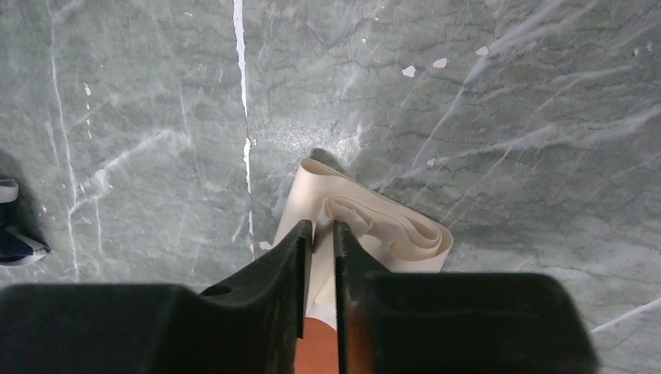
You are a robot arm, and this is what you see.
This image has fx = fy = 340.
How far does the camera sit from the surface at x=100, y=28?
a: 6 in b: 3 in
a: 6 in
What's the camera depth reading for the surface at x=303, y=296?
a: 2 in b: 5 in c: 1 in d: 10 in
b: 5 in
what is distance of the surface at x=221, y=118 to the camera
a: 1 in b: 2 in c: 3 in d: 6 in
d: 6 in
